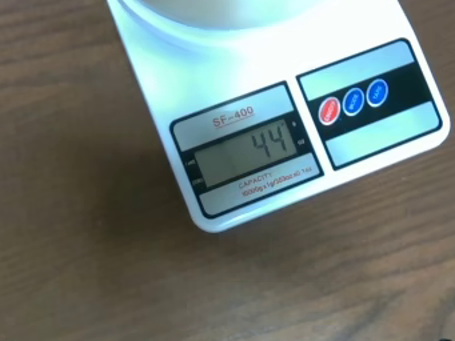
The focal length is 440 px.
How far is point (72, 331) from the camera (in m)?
0.221
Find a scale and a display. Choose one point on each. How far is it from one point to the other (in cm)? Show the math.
Scale: at (296, 103), depth: about 23.2 cm
Display: at (258, 148), depth: about 22.7 cm
Offset across the image: about 3.3 cm
Depth offset = 23.2 - 22.7 = 0.5 cm
Distance = sqrt(offset across the image^2 + depth offset^2) = sqrt(3.3^2 + 0.5^2) = 3.3 cm
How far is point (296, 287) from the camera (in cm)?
23.1
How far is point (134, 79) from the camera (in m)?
0.247
